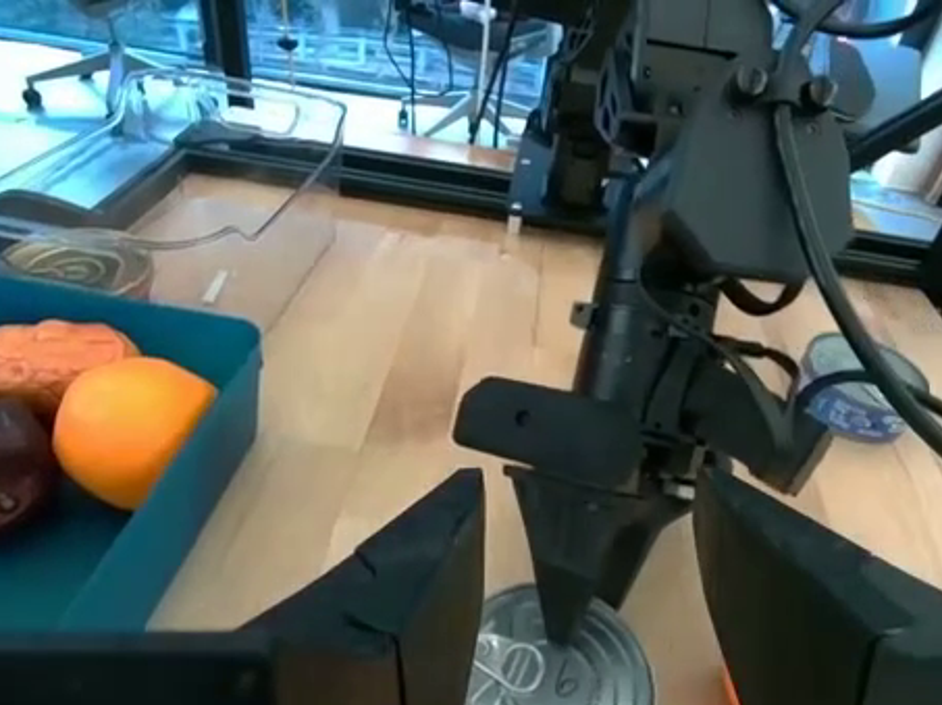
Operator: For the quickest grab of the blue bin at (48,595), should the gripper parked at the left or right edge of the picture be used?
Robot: left
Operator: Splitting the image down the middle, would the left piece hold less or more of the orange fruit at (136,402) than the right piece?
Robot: more
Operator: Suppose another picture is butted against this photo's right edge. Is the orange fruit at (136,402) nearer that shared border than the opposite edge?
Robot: no
